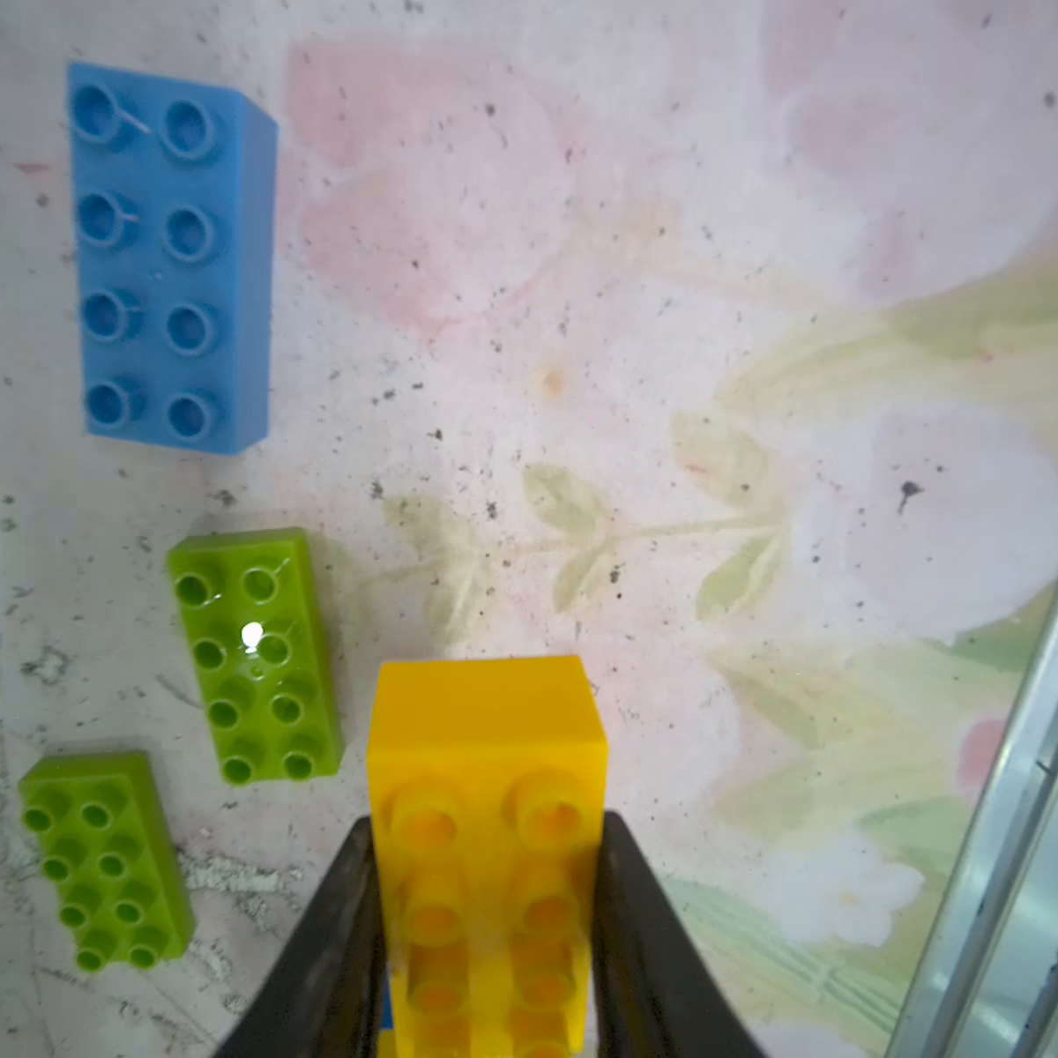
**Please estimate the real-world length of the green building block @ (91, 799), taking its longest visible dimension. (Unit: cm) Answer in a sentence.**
At full length, the green building block @ (91, 799) measures close to 6.3 centimeters.

